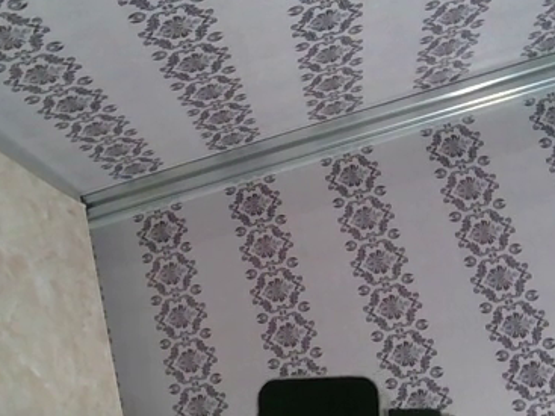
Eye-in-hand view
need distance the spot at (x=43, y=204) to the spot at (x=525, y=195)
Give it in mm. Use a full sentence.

The Euclidean distance from the spot at (x=43, y=204) to the spot at (x=525, y=195) measures 575mm.

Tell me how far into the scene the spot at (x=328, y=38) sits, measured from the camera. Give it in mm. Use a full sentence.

The spot at (x=328, y=38) appears at a camera distance of 629mm.

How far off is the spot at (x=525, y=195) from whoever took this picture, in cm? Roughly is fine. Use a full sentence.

From where the picture was taken, the spot at (x=525, y=195) is about 76cm away.

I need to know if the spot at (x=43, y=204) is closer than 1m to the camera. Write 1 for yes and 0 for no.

1

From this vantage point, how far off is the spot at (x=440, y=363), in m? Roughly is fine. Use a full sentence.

The estimated depth of the spot at (x=440, y=363) from the camera is 0.71m.

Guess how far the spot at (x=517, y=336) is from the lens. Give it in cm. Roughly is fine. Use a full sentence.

The depth of the spot at (x=517, y=336) is 71cm.

